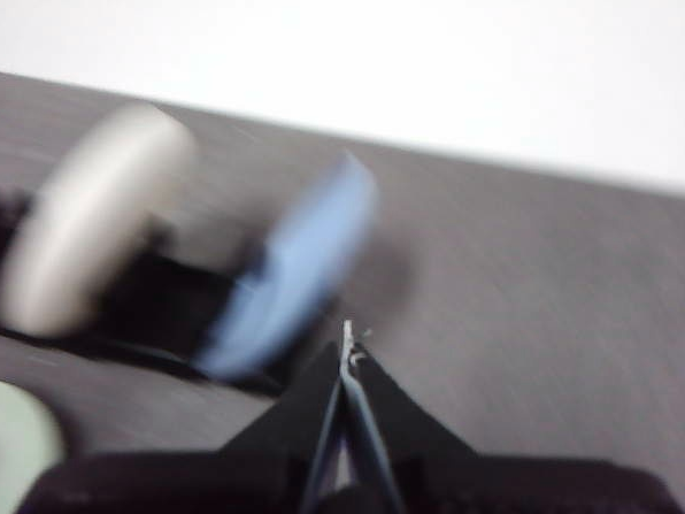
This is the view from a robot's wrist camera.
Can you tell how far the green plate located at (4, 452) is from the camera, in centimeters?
36.3

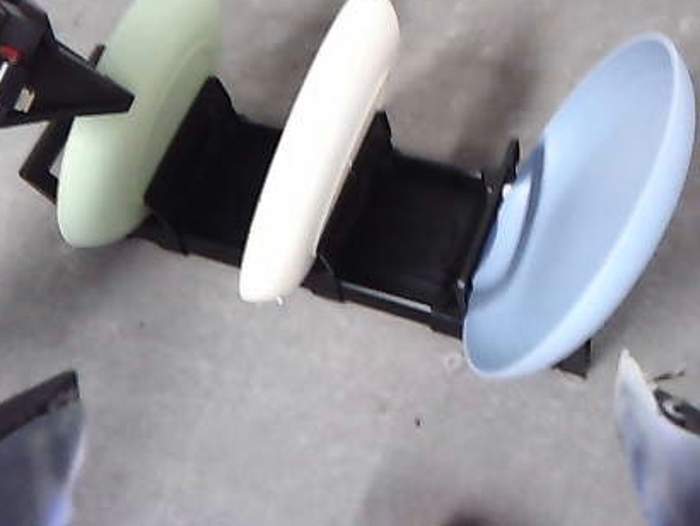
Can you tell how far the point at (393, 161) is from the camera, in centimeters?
53.7

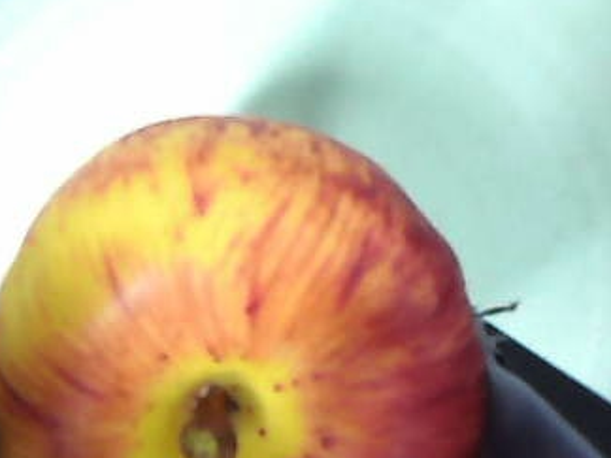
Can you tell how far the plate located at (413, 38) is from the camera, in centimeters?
18.6

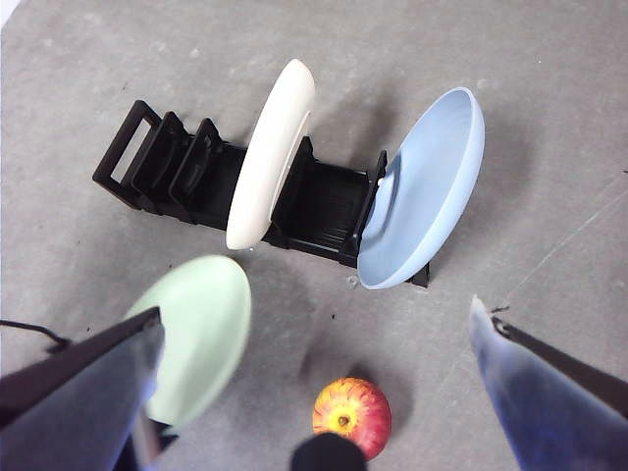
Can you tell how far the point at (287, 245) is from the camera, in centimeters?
51.4

